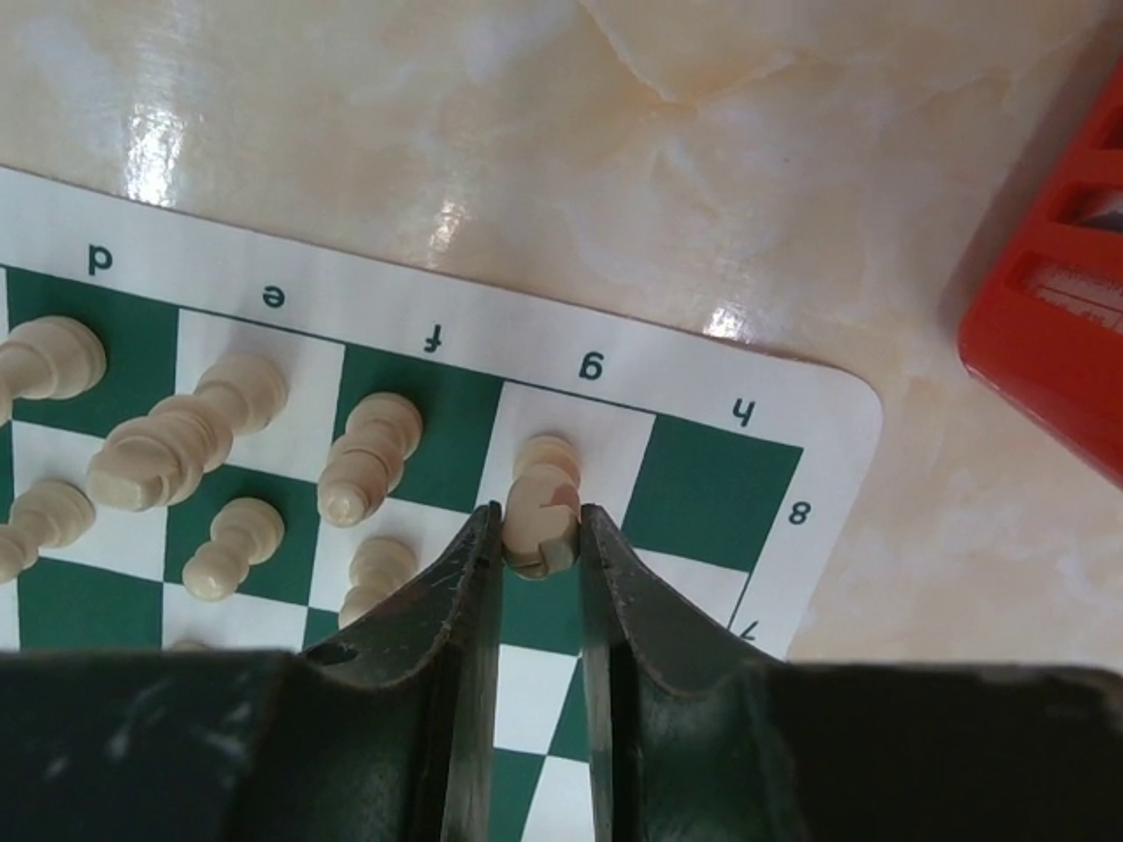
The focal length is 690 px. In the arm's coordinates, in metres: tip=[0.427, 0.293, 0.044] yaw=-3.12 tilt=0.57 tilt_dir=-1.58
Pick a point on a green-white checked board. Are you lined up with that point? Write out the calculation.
Green-white checked board: pixel (727, 455)
Going straight down, the gripper lands at: (544, 519)
Error right in the image ≈ 0.045 m
Error up in the image ≈ 0.007 m
Image right, in the arm's axes = (cos(yaw), sin(yaw)) = (cos(-3.12), sin(-3.12)) = (-1.000, -0.022)
Image up, in the arm's axes = (-sin(yaw), cos(yaw)) = (0.022, -1.000)
Move = error right × image right + error up × image up = 0.045 × (-1.000, -0.022) + 0.007 × (0.022, -1.000) = (-0.045, -0.008) m
New position = tip + move = (0.427, 0.293) + (-0.045, -0.008) = (0.382, 0.285) m
Length of the move = √((-0.045)² + (-0.008)²) = 0.046 m
Lined up (within 0.02 m)? 0.046 ≥ 0.02, so no
